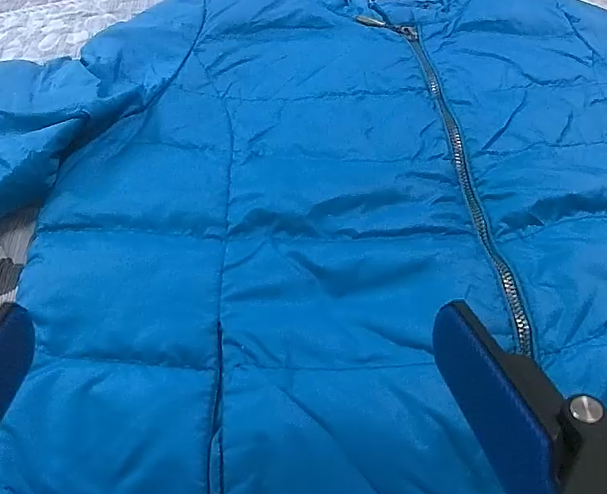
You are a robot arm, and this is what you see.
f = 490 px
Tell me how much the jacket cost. Can't tell from the photo.
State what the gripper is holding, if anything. It doesn't appear to be holding anything.
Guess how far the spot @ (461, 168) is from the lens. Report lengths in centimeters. 26.0
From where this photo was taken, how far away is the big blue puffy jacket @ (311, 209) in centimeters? 23.0
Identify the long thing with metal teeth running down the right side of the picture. It is the zipper on the front of a blue puffy jacket.
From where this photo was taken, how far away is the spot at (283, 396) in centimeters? 17.8
